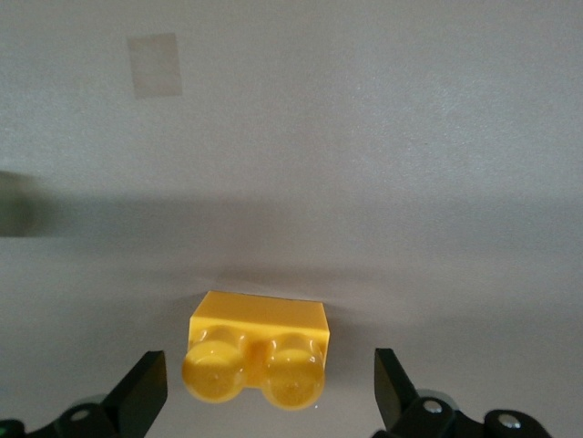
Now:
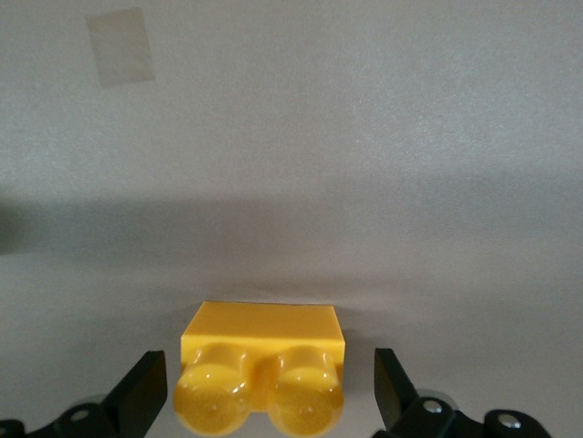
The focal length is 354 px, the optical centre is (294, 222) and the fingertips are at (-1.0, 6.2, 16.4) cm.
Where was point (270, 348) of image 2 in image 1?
[266, 332]
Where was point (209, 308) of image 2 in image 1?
[213, 297]
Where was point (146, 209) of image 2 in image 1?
[165, 206]
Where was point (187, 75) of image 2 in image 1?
[210, 93]
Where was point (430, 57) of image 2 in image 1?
[421, 93]
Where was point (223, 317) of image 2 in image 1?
[226, 304]
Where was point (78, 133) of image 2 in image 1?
[112, 136]
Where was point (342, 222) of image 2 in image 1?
[335, 229]
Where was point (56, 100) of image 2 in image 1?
[95, 107]
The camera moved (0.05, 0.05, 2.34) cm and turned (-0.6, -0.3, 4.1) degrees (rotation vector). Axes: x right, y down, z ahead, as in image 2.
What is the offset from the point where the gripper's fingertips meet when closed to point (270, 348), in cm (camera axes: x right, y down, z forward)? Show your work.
Same point in image 1: (266, 332)
Lens distortion: small
With the camera's turn undone = (266, 332) rotated by (0.6, 0.3, -4.1) degrees = (276, 330)
Shift in y = 330 - 348 = -18 px
Pixels from centre = 330 - 222 = 108 px
Depth = (focal length * move down - pixels from centre * move ahead) / shift = (354 * 0.05 - 108 * 2.34) / (-18) = (17.7 - 252.72) / (-18) = -235.02 / (-18) = 13.1 cm
Right of the camera = (x - centre x) * depth / focal length = (270 - 294) * 13.1 / 354 = -0.9 cm
Down from the camera = (y - centre y) * depth / focal length = (348 - 222) * 13.1 / 354 = 4.7 cm
From the fingertips = (right, down, depth) - fingertips = (-0.9, 4.7, 13.1) - (-1.0, 6.2, 16.4) = (0.1, -1.5, -3.3) cm
Would the fingertips close on that exact spot? no
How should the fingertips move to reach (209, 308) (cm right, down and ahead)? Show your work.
Same point in image 1: (213, 297)
Lens distortion: small
With the camera's turn undone = (213, 297) rotated by (0.6, 0.3, -4.1) degrees = (221, 299)
Shift in x = 221 - 209 = 12 px
Pixels from centre = 221 - 294 = -73 px
Depth = (focal length * move right - pixels from centre * move ahead) / shift = (354 * 0.05 - (-73) * 2.34) / 12 = (17.7 - (-170.82)) / 12 = 188.52 / 12 = 15.7 cm
Right of the camera = (x - centre x) * depth / focal length = (209 - 294) * 15.7 / 354 = -3.8 cm
Down from the camera = (y - centre y) * depth / focal length = (308 - 222) * 15.7 / 354 = 3.8 cm
From the fingertips = (right, down, depth) - fingertips = (-3.8, 3.8, 15.7) - (-1.0, 6.2, 16.4) = (-2.8, -2.4, -0.7) cm
Would the fingertips close on that exact spot? no
